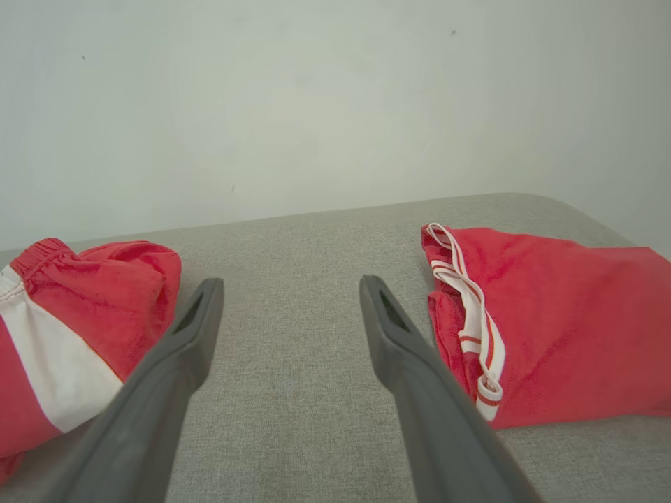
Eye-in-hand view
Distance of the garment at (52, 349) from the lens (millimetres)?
about 177 millimetres

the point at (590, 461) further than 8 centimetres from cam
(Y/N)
Y

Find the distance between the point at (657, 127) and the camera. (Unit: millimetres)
about 632 millimetres

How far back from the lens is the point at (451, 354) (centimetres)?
about 22.6 centimetres

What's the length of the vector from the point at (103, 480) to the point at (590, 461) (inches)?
about 9.1 inches

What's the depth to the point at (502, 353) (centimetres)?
about 20.3 centimetres

